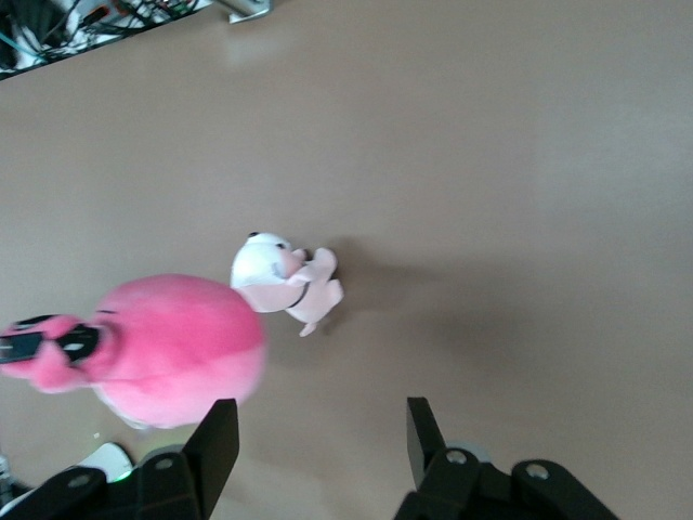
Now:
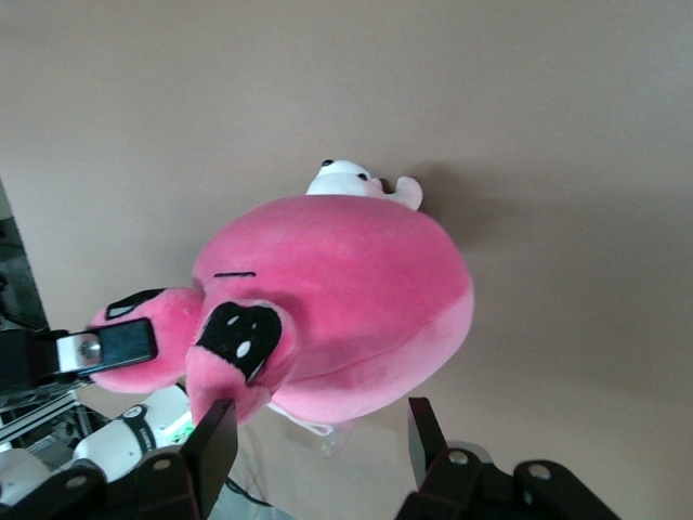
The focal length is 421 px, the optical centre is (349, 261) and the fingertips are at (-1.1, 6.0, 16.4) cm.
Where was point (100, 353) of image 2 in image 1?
[10, 351]
